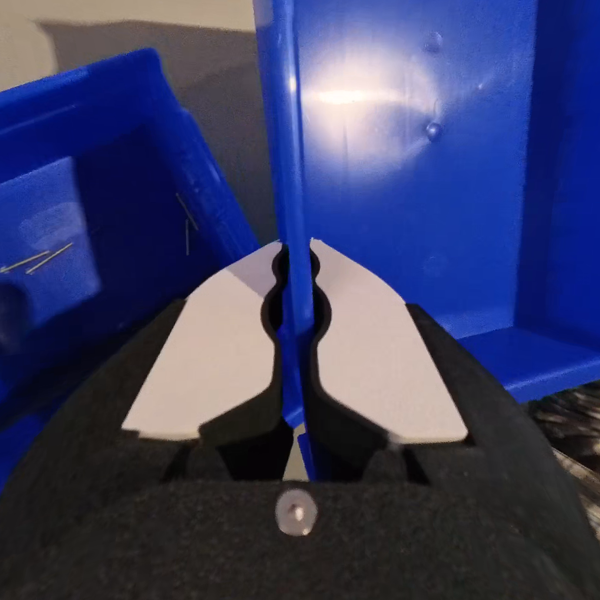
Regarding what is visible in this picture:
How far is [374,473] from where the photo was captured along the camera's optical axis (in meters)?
0.060

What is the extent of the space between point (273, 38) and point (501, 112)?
0.172 metres

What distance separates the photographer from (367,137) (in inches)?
7.20

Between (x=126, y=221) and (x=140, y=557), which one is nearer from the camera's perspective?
(x=140, y=557)

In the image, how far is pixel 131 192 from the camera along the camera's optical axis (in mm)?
272

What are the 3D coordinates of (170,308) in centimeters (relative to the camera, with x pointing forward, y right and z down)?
(9.3, -3.4, 0.2)

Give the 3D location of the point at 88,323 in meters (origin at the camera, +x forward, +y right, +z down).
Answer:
(0.282, -0.169, 0.017)

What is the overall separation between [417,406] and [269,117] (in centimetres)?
8.9

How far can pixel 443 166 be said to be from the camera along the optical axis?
7.77 inches

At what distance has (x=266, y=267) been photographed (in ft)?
0.353

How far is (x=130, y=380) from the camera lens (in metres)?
0.074

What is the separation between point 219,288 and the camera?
0.325ft

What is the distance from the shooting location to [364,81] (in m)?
0.173

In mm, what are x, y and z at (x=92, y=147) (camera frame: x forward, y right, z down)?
(254, -157, -116)

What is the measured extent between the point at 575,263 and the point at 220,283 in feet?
0.733

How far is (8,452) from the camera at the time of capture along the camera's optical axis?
0.782ft

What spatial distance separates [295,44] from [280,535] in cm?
10.3

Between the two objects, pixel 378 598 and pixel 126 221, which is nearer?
pixel 378 598

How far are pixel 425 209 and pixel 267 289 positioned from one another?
0.468ft
